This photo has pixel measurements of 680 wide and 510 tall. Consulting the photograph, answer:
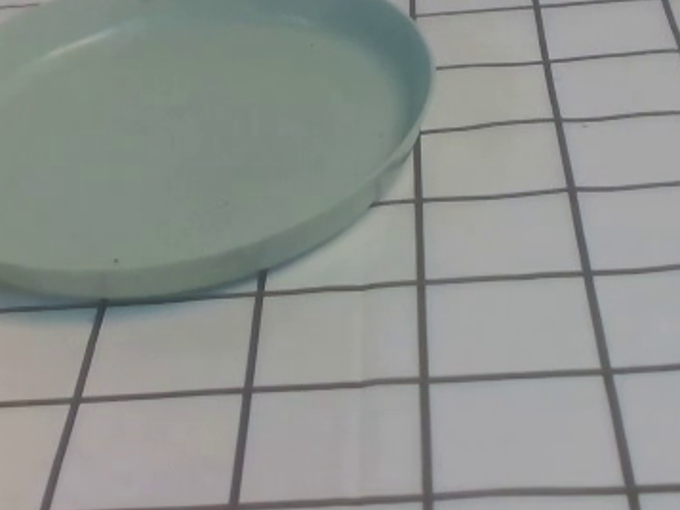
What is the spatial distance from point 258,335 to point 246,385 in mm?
18

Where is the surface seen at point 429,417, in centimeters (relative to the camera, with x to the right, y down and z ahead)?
(2.3, 4.1, 28.9)

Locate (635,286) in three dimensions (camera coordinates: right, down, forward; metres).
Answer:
(0.081, 0.009, 0.316)

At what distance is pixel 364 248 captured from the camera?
1.122 feet

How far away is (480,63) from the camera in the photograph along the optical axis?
0.412 m

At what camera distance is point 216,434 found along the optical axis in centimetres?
29.4

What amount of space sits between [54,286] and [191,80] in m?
0.116

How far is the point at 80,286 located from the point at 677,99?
0.200m

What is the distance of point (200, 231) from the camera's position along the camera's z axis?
1.157 ft

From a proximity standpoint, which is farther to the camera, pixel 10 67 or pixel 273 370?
pixel 10 67

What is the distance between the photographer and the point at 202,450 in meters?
0.291

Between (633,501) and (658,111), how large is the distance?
0.521 ft

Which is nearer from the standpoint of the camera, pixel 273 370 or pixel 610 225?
pixel 273 370

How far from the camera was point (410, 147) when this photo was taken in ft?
1.171

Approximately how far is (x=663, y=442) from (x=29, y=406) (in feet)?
0.540

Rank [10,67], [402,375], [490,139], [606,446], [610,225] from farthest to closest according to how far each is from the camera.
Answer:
[10,67], [490,139], [610,225], [402,375], [606,446]

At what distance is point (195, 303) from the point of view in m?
0.333

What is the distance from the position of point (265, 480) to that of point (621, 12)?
0.783 ft

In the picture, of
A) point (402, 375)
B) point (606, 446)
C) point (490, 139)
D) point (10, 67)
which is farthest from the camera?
point (10, 67)

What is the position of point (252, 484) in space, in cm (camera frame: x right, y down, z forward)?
(-2.1, 5.6, 28.0)

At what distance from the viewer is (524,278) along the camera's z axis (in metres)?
0.324

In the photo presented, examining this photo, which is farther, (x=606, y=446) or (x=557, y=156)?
(x=557, y=156)

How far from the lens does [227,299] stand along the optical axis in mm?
332
